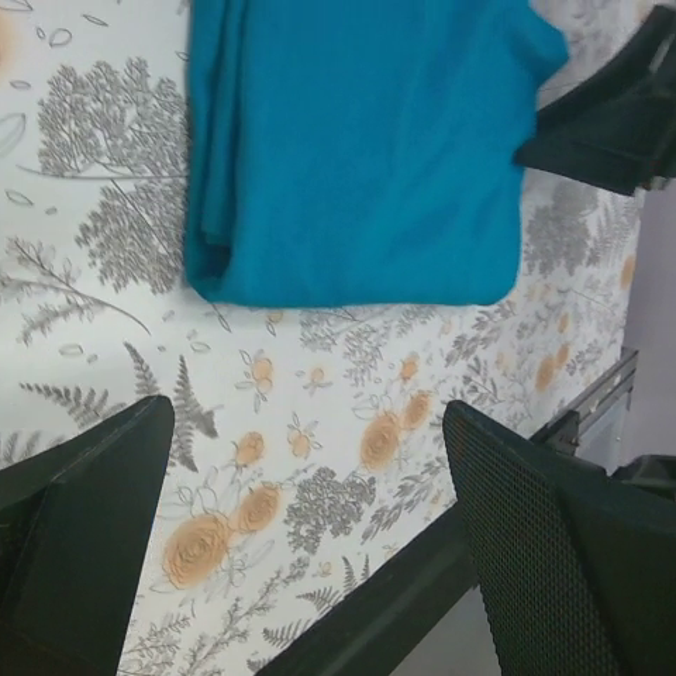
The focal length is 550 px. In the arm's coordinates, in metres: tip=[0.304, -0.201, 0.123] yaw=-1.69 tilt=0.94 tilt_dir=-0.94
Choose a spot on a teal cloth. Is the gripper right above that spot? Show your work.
Teal cloth: at (362, 126)
Going straight down, the gripper lands at: (113, 331)
Offset right in the image ≈ 0.131 m
Offset up in the image ≈ 0.085 m
Image right, in the arm's axes = (cos(yaw), sin(yaw)) = (cos(-1.69), sin(-1.69)) = (-0.119, -0.993)
Image up, in the arm's axes = (-sin(yaw), cos(yaw)) = (0.993, -0.119)
Move = offset right × image right + offset up × image up = 0.131 × (-0.119, -0.993) + 0.085 × (0.993, -0.119) = (0.069, -0.140) m
New position = tip + move = (0.304, -0.201) + (0.069, -0.140) = (0.373, -0.341) m
Length of the move = √(0.069² + (-0.140)²) = 0.156 m
Lined up (within 0.02 m)? 0.156 ≥ 0.02, so no
